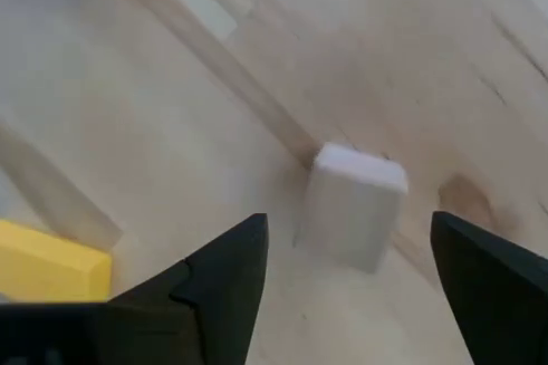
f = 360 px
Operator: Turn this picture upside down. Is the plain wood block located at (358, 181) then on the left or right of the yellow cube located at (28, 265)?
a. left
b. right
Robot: a
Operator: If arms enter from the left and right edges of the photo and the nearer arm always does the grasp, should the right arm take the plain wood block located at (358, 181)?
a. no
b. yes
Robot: b
